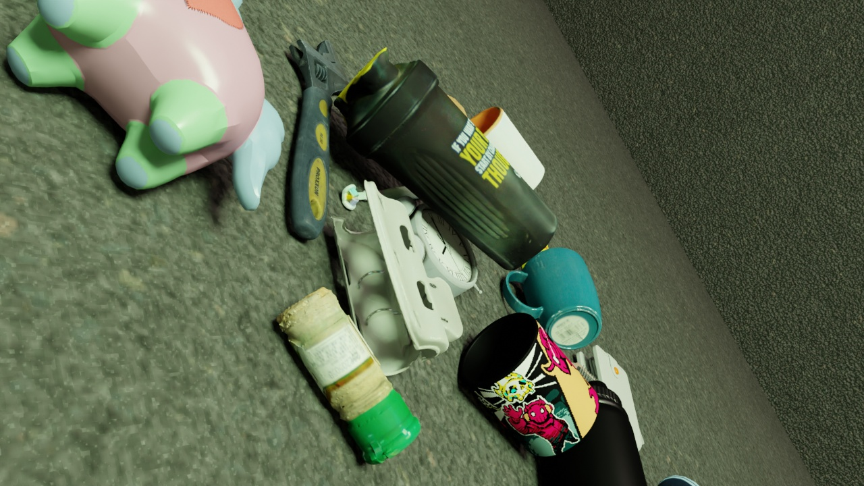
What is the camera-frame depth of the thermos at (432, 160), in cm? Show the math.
Edges: (358, 73), (537, 254)
Real span across the view ≈ 22.8 cm
Span in the image = √((537 - 358)² + (254 - 73)²) = 255 px
Focal length ≈ 620 px
Distance = focal length × real span / span in the image = 620 × 22.8 / 255 = 55.4 cm
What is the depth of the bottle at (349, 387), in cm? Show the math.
Edges: (300, 300), (398, 454)
Real span across the view ≈ 11.4 cm
Span in the image = √((398 - 300)² + (454 - 300)²) = 183 px
Distance = focal length × real span / span in the image = 620 × 11.4 / 183 = 38.6 cm
